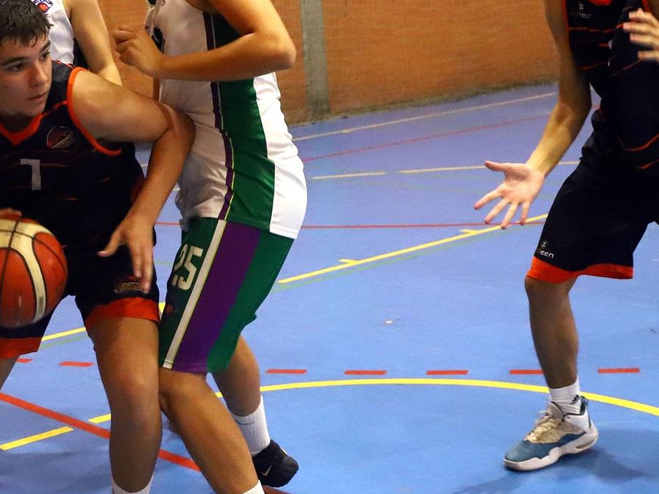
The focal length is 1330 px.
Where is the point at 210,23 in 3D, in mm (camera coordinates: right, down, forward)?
(-316, -596, 3540)

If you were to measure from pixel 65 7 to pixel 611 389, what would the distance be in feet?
8.50

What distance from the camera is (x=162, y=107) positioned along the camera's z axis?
361cm

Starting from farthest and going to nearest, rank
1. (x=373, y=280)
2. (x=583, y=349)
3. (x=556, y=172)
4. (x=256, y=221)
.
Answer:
(x=556, y=172) > (x=373, y=280) > (x=583, y=349) > (x=256, y=221)

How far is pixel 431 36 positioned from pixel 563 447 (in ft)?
45.2

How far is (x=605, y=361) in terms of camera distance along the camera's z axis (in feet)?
18.4

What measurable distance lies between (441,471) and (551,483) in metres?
0.37

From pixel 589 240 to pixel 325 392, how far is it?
156 centimetres

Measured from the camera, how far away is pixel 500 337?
6.07m

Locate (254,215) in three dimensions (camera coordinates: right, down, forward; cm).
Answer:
(-20, -9, 358)

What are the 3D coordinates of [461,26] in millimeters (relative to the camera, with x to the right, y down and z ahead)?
(1802, -3019, 18222)

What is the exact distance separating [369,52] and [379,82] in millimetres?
421

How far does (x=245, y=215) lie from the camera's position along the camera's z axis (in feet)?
11.7

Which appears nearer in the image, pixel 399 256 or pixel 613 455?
pixel 613 455

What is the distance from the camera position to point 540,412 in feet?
15.8

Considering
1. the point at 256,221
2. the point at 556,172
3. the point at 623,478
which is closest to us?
the point at 256,221

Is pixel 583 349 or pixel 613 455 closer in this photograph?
pixel 613 455

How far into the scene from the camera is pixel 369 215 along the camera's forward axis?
31.5 ft

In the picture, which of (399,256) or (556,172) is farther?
(556,172)

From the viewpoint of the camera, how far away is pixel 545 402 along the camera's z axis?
511 centimetres

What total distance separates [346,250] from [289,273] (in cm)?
71

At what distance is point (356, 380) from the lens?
218 inches

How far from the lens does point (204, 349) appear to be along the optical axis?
3.54 m
